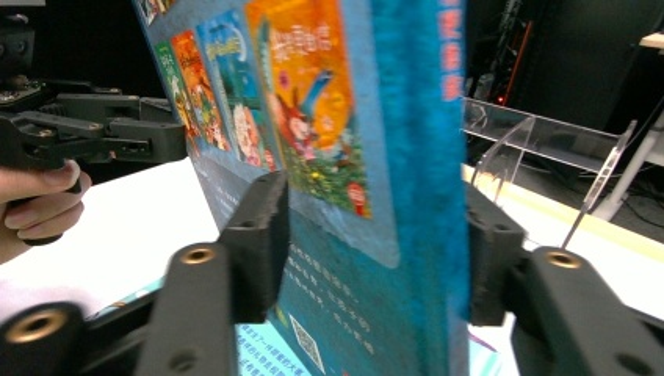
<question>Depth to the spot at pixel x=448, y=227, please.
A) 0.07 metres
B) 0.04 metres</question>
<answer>A</answer>
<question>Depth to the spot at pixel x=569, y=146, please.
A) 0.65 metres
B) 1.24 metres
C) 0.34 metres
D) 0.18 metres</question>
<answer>C</answer>
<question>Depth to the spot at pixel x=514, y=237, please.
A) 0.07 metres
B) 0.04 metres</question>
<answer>A</answer>
